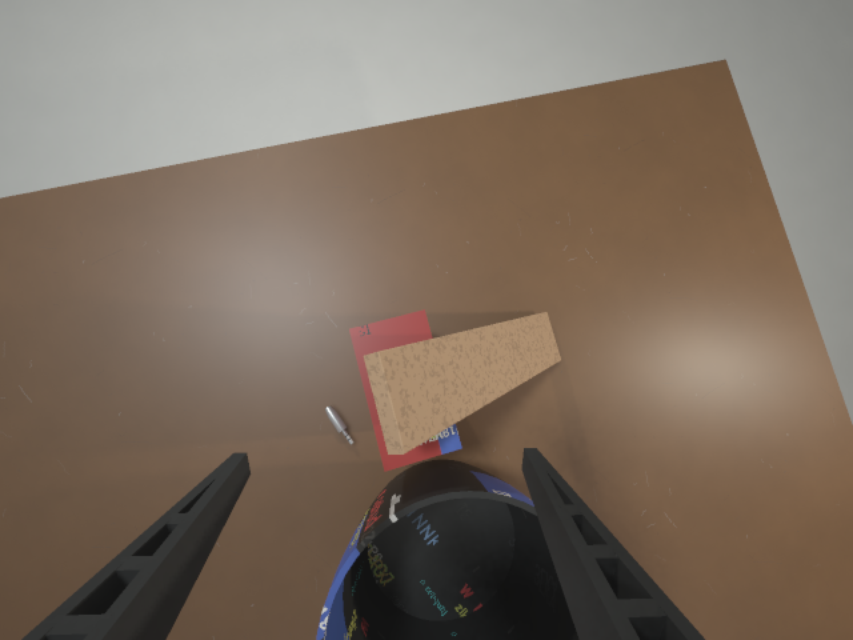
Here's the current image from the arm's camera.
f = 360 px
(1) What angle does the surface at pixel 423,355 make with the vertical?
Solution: 44 deg
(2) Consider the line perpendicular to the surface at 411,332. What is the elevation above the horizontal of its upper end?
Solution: 90 deg
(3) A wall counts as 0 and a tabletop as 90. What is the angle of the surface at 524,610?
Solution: 9 deg
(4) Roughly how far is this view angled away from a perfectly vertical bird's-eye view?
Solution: 7 deg
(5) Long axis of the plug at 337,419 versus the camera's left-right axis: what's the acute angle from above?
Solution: 55 deg
